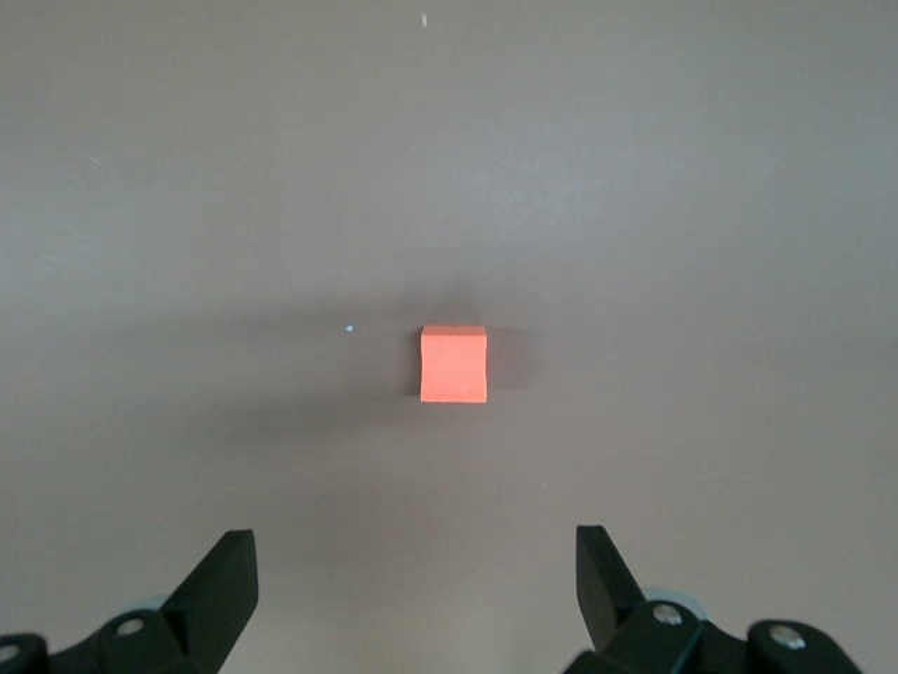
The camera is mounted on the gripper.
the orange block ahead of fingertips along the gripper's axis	333 millimeters
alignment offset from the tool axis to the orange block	Right 15 millimeters, up 11 millimeters
